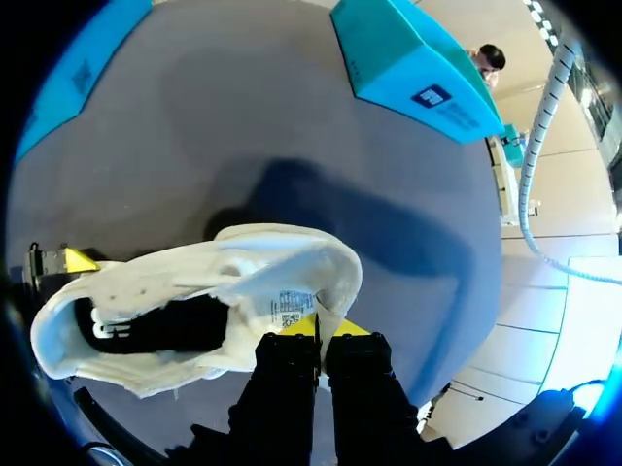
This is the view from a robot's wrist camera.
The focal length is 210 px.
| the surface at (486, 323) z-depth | 49.2 cm |
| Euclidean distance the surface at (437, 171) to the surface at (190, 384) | 49.9 cm |
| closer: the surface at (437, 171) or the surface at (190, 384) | The surface at (190, 384) |
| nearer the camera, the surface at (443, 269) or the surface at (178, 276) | The surface at (178, 276) |
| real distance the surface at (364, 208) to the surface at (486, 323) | 64.8 cm |
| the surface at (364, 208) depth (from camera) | 24.6 cm |
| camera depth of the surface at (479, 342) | 47.4 cm |
